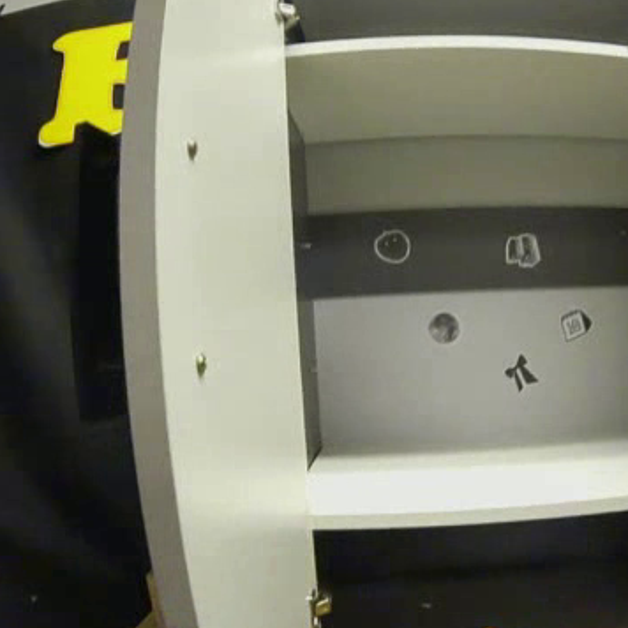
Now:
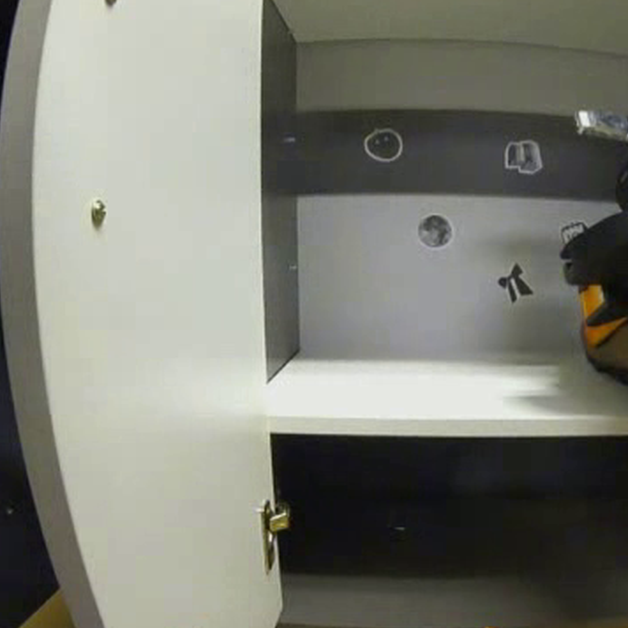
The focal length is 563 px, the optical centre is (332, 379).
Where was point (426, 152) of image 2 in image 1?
[431, 251]
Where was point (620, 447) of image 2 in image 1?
[627, 518]
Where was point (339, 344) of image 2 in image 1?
[360, 443]
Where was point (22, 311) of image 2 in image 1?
[155, 459]
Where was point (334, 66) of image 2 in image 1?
[342, 167]
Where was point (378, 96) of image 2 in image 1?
[384, 198]
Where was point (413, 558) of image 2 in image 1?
out of view
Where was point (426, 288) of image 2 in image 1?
[438, 384]
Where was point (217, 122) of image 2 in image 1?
[264, 254]
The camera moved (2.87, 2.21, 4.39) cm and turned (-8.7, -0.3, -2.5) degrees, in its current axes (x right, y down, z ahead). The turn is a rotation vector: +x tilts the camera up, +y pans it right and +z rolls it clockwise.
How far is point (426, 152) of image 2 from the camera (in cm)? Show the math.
Same point in image 1: (431, 251)
Lens distortion: too large to triangulate
Estimated depth ≈ 60.5 cm
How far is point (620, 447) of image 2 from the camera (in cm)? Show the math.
Same point in image 1: (627, 518)
Lens distortion: too large to triangulate
Estimated depth ≈ 64.3 cm
